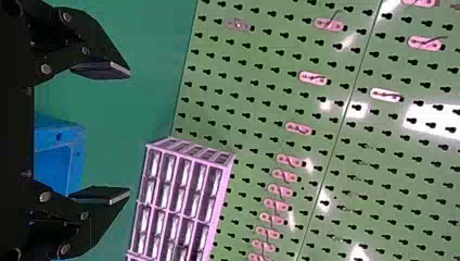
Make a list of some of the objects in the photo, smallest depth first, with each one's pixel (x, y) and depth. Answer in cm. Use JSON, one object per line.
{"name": "pink plastic rack", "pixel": [183, 185], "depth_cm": 60.4}
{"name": "pink pegboard hook", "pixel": [420, 42], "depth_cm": 61.3}
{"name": "pink pegboard hook", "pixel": [321, 23], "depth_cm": 64.7}
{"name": "pink pegboard hook", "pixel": [378, 94], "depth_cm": 64.8}
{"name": "pink pegboard hook", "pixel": [318, 79], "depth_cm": 66.4}
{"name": "pink pegboard hook", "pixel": [233, 23], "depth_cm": 68.3}
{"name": "green metal pegboard", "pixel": [321, 100], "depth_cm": 69.0}
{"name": "pink pegboard hook", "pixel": [294, 127], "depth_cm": 69.6}
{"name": "pink pegboard hook", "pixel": [289, 160], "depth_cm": 71.1}
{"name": "pink pegboard hook", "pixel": [286, 176], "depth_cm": 72.0}
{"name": "pink pegboard hook", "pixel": [283, 191], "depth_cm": 72.8}
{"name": "pink pegboard hook", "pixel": [271, 203], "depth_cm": 73.9}
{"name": "pink pegboard hook", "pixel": [273, 220], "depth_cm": 74.6}
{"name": "pink pegboard hook", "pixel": [269, 233], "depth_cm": 75.4}
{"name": "pink pegboard hook", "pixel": [259, 245], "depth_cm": 76.5}

